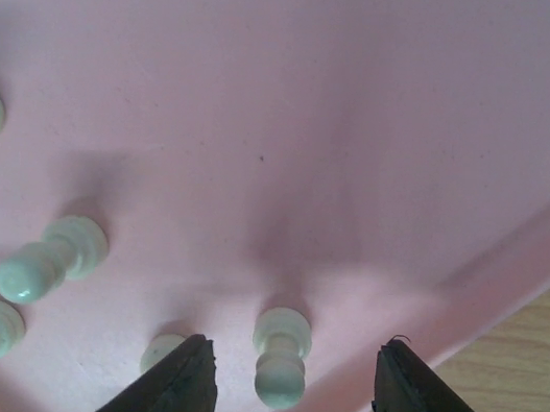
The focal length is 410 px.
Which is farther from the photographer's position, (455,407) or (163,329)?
(163,329)

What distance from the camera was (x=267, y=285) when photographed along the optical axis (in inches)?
4.41

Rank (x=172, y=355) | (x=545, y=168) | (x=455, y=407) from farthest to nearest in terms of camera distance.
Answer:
(x=545, y=168) → (x=172, y=355) → (x=455, y=407)

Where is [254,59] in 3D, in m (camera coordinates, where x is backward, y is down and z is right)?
(-0.099, -0.035, -0.005)

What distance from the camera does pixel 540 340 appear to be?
4.50 inches

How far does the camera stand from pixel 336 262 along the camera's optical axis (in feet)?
0.359

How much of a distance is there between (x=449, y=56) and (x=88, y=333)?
4.78 inches

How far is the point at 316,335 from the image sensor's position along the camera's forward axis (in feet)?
0.376

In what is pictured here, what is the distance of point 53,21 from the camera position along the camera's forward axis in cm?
10.0

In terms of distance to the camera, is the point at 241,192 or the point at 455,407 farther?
the point at 241,192

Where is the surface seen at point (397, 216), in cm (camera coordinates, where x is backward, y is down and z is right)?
(-10.6, 0.3, 3.2)

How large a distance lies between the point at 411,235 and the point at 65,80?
3.76 inches

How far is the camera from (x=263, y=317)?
113 mm

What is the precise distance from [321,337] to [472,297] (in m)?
0.042

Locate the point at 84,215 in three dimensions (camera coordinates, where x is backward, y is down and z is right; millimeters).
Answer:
(-110, 3, -50)

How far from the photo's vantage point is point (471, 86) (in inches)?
3.83

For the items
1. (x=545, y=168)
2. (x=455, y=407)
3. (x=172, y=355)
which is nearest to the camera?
(x=455, y=407)

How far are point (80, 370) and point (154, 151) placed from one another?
0.070m

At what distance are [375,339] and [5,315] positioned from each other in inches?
4.06

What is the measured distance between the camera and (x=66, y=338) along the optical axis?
11.9 cm

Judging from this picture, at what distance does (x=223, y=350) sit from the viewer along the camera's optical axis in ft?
0.385

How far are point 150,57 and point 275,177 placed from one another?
0.136 ft
